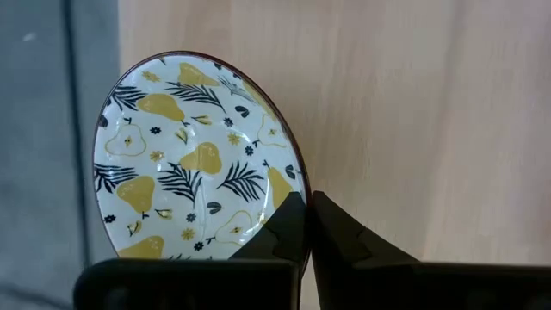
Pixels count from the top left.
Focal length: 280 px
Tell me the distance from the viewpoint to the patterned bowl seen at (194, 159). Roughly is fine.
7 in.
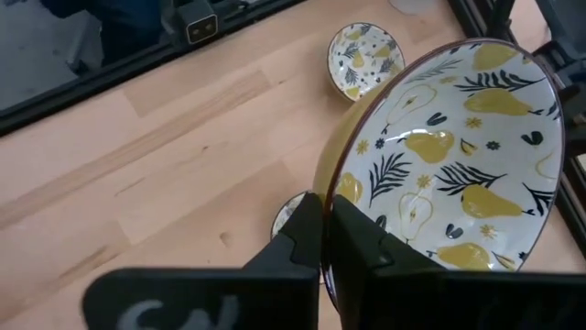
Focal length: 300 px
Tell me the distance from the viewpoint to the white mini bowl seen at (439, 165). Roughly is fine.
6 in.
